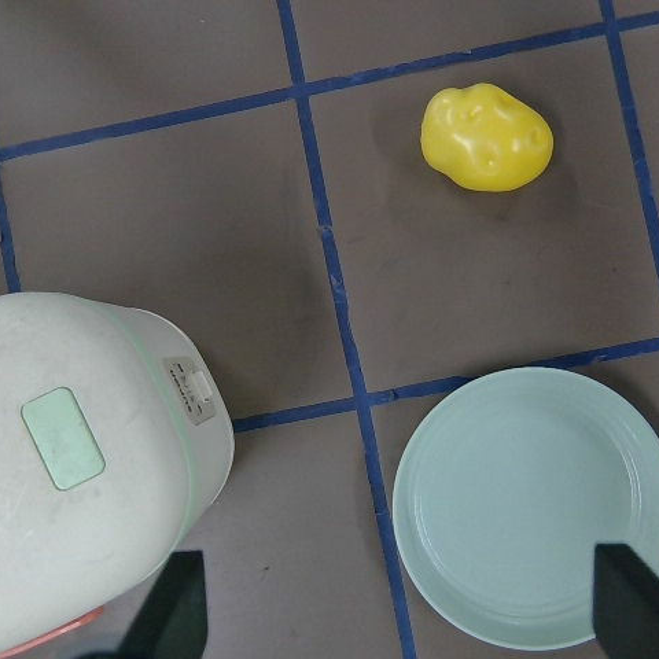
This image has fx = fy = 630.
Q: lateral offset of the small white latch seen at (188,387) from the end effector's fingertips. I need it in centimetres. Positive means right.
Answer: -10.9
